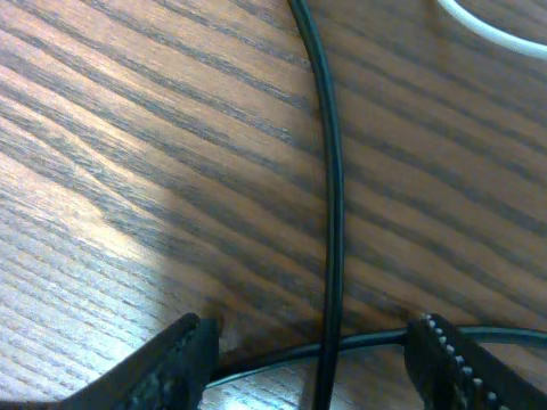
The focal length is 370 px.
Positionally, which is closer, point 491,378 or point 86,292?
point 491,378

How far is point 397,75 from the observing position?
99 millimetres

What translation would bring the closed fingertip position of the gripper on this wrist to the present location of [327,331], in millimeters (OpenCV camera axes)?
(5, 0, 3)

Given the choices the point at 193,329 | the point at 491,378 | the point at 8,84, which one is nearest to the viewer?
the point at 491,378

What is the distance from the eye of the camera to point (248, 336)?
3.99 inches

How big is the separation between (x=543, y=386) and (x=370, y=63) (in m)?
0.10

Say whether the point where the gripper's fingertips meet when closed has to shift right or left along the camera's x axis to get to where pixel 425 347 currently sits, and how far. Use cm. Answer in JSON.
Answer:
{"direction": "right", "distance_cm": 2.1}

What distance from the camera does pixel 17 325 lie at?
0.347 feet

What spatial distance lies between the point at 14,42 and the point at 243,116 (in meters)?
0.07

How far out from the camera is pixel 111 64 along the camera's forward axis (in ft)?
0.34

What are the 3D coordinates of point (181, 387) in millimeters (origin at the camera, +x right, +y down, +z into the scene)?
(-15, 31, 64)

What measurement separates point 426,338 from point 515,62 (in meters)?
0.08

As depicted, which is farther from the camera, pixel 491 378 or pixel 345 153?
pixel 345 153

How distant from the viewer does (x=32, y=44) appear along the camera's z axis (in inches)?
4.20

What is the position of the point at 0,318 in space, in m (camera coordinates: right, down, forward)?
(-0.072, 0.030, 0.106)

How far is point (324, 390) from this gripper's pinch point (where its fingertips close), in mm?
17

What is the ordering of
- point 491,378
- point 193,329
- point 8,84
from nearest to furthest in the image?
point 491,378 → point 193,329 → point 8,84

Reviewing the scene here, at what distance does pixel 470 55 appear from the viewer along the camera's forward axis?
0.10 meters

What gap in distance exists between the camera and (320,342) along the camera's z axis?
0.10 metres

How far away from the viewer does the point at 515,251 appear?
0.10 m

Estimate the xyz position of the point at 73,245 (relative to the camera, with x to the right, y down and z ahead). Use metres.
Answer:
(-0.053, 0.011, 0.105)

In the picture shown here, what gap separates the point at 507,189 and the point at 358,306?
0.05m

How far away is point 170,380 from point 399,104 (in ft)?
0.28

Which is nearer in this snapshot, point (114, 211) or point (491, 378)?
point (491, 378)

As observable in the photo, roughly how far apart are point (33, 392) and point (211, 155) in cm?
7.9

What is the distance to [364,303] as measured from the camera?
9.9cm
